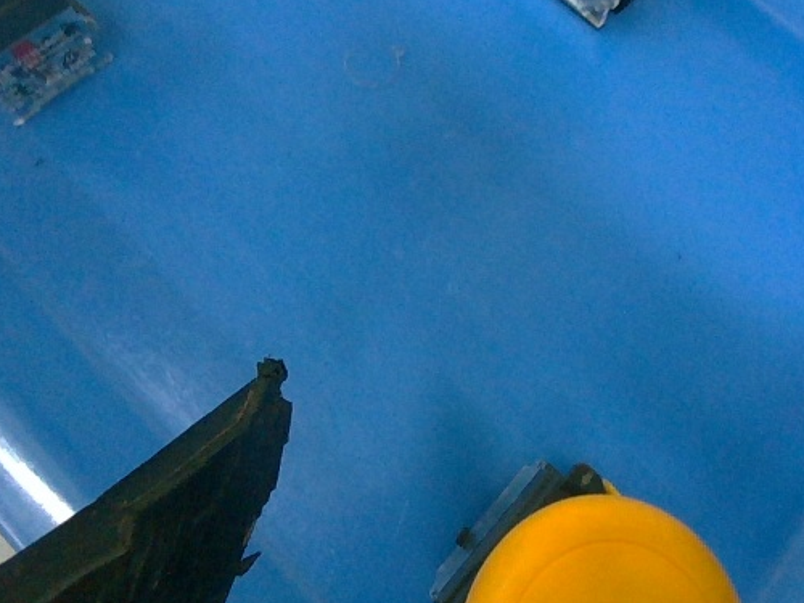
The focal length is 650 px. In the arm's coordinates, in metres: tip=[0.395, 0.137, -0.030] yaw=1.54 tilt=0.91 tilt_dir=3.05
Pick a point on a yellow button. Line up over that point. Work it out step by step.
Yellow button: pixel (587, 574)
Spot straight below the gripper: (509, 442)
Gap right in the image: about 0.002 m
Gap up in the image: about -0.024 m
Image right, in the arm's axes = (cos(yaw), sin(yaw)) = (cos(1.54), sin(1.54)) = (0.031, 1.000)
Image up, in the arm's axes = (-sin(yaw), cos(yaw)) = (-1.000, 0.031)
Move = gap right * image right + gap up * image up = 0.002 * (0.031, 1.000) + (-0.024) * (-1.000, 0.031) = (0.024, 0.001) m
New position = tip + move = (0.395, 0.137) + (0.024, 0.001) = (0.419, 0.138) m
Distance to move = sqrt(0.024^2 + 0.001^2) = 0.024 m
Lined up to begin with (within 0.02 m)? 0.024 >= 0.02, so no
